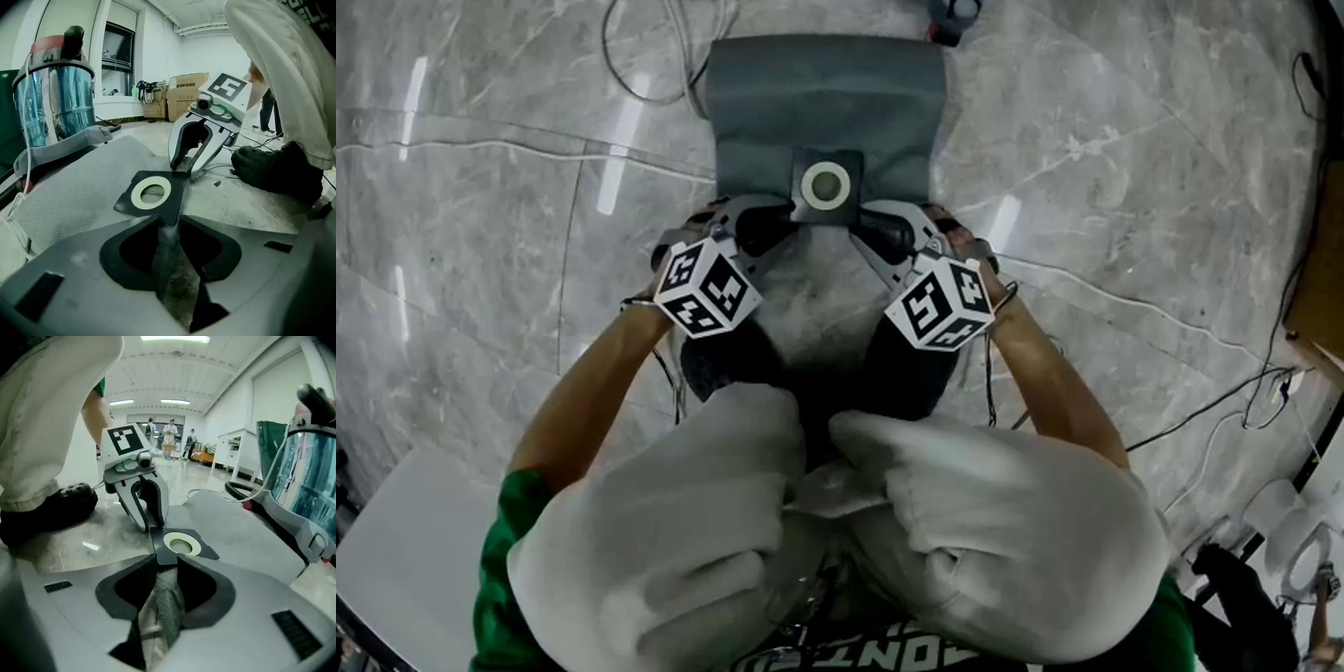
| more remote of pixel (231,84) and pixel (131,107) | pixel (131,107) |
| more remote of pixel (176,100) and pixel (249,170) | pixel (176,100) |
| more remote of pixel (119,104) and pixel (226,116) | pixel (119,104) |
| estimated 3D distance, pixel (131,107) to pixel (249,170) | 175.8 cm |
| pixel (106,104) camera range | 108.7 cm |
